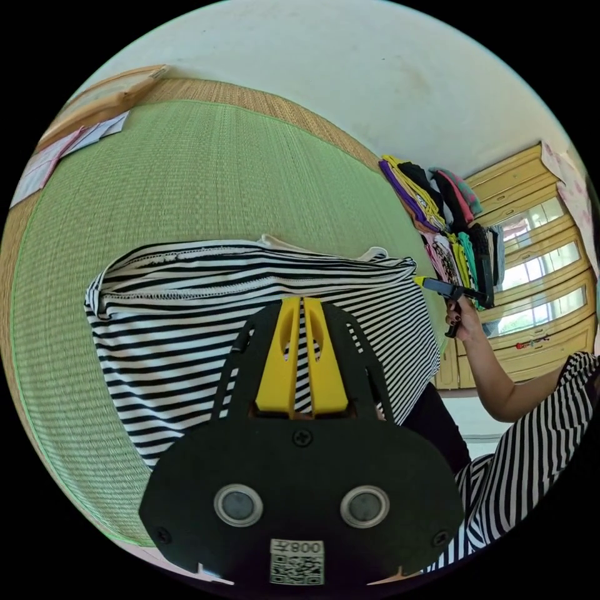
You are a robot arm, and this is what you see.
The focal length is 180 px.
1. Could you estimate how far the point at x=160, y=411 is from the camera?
0.127m
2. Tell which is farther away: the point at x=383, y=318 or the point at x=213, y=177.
the point at x=383, y=318
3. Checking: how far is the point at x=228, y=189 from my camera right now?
0.256m
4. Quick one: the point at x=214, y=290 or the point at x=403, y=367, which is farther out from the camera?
the point at x=403, y=367
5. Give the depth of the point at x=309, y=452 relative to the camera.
0.043m
